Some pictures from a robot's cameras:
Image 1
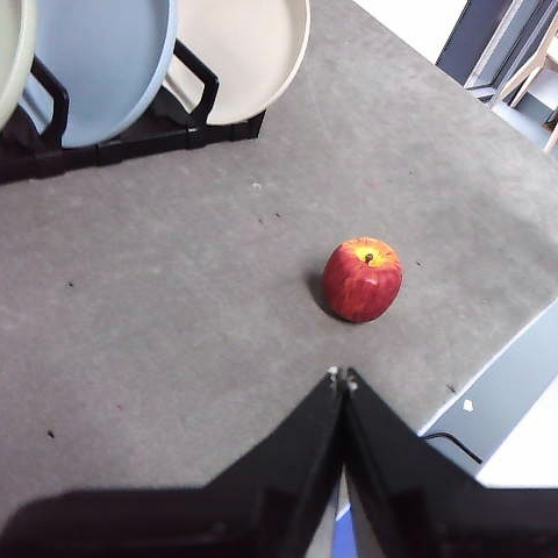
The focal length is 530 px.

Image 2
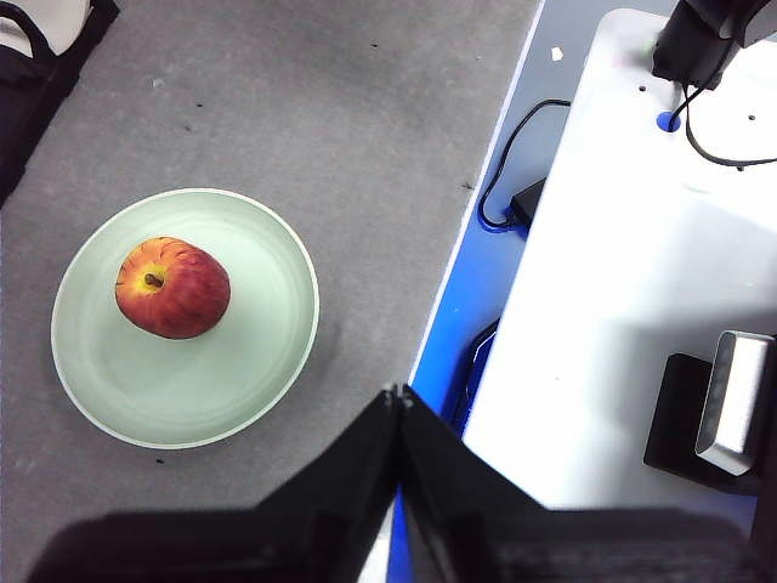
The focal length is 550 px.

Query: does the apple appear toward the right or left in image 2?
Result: Left.
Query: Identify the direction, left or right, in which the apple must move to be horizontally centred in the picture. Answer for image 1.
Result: Left.
